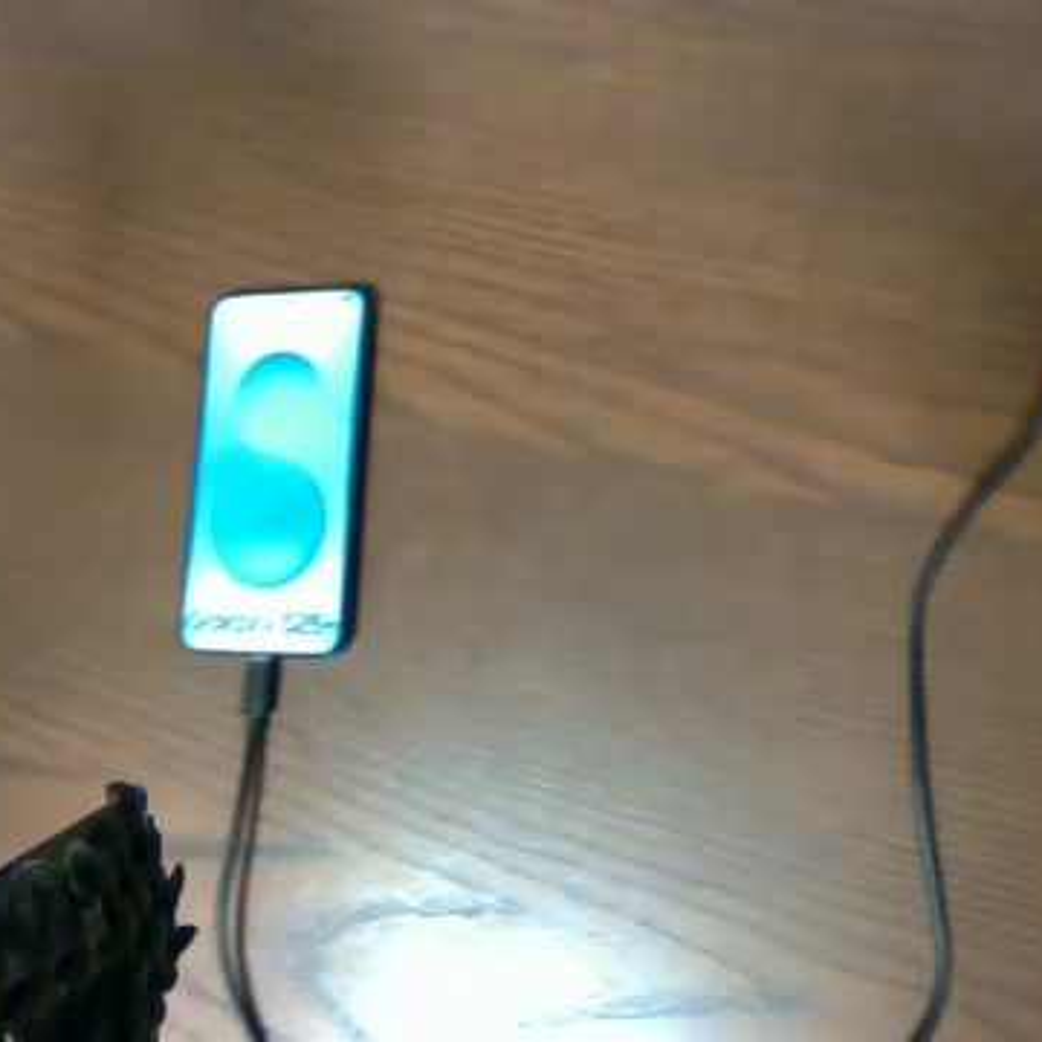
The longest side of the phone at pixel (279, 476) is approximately 15.5 cm.
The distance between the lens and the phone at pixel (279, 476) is 39.6 cm.
